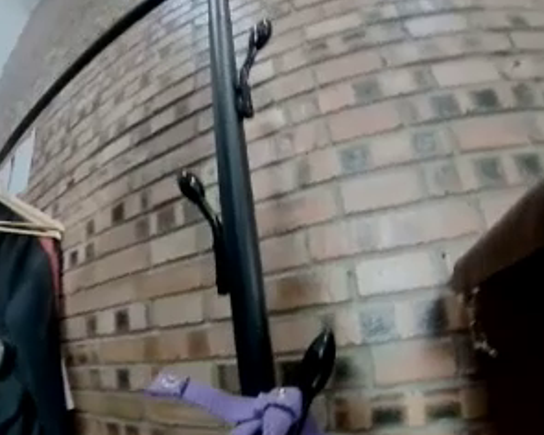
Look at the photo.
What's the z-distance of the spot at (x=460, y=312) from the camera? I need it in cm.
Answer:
Around 31.3 cm.
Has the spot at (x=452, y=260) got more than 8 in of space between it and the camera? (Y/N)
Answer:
Y
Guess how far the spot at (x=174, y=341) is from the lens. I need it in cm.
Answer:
Its depth is about 45.7 cm.
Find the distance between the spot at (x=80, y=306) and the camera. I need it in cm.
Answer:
58.9 cm, roughly.
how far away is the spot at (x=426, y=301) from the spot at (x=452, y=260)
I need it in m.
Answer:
roughly 0.067 m
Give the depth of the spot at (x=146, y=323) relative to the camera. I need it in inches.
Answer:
Estimated at 19.4 in.
